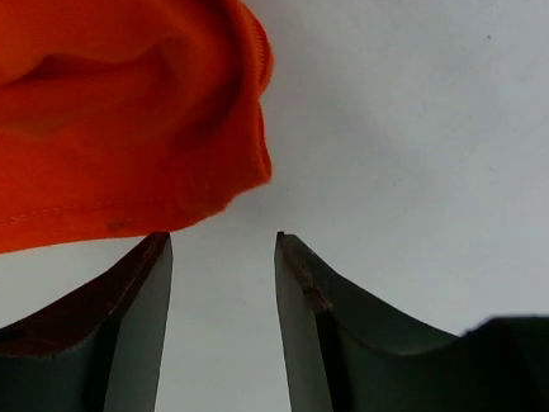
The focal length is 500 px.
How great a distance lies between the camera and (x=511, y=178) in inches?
9.31

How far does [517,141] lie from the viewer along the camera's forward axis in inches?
8.73

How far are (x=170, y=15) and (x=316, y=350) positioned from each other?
8.1cm

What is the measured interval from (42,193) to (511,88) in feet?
0.58

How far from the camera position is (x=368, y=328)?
0.260 feet

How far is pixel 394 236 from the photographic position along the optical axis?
0.771 feet

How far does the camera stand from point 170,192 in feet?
0.51

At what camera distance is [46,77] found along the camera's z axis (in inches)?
4.49

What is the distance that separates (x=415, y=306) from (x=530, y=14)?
0.515 ft

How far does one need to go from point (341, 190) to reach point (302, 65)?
61 millimetres

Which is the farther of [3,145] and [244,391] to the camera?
[244,391]

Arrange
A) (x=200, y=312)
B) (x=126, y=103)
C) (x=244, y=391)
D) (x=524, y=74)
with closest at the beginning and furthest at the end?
(x=126, y=103) < (x=524, y=74) < (x=200, y=312) < (x=244, y=391)

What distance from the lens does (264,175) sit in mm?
149

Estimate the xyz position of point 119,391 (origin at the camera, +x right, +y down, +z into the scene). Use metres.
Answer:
(-0.025, 0.030, 0.080)

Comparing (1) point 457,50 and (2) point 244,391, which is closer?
(1) point 457,50

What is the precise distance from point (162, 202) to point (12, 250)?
54 mm

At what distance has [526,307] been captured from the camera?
0.32 meters

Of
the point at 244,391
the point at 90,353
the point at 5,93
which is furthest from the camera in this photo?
the point at 244,391

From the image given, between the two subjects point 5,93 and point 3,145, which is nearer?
point 5,93

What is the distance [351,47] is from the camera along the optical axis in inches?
6.42

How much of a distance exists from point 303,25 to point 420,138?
0.242 feet

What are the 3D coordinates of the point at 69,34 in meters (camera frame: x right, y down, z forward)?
(-0.045, -0.038, 0.104)

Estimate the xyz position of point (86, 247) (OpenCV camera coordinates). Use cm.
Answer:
(-6.8, 1.5, 17.7)
